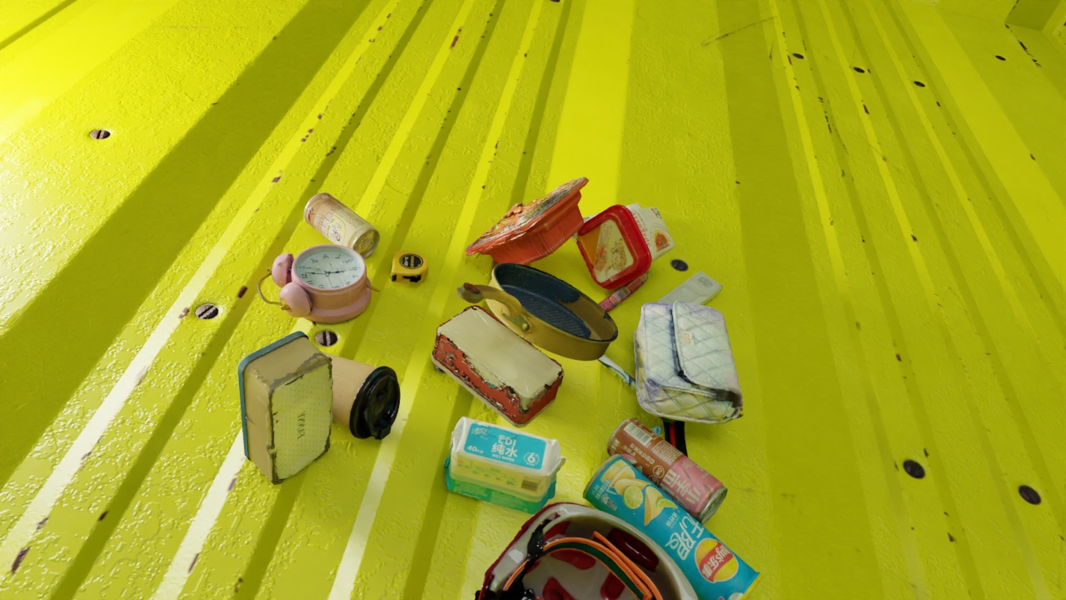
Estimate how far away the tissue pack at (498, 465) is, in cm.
89.7
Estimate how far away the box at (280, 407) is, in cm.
84.8
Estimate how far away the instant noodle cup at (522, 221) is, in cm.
119.6
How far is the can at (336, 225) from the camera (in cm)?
117.7
